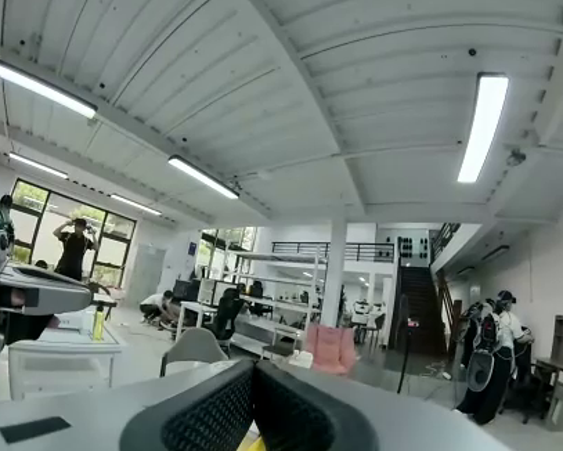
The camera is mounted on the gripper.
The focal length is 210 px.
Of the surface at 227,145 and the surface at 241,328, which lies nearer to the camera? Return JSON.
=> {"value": "surface at 227,145"}
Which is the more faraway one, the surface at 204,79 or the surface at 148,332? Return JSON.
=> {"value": "surface at 148,332"}
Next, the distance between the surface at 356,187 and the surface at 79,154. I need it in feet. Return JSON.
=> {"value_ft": 15.5}
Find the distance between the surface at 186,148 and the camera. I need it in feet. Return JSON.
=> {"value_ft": 9.2}
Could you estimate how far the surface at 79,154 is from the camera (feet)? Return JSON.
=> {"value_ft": 9.3}
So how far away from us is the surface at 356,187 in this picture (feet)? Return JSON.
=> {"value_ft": 9.3}
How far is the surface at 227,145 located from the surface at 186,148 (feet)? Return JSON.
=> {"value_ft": 2.2}
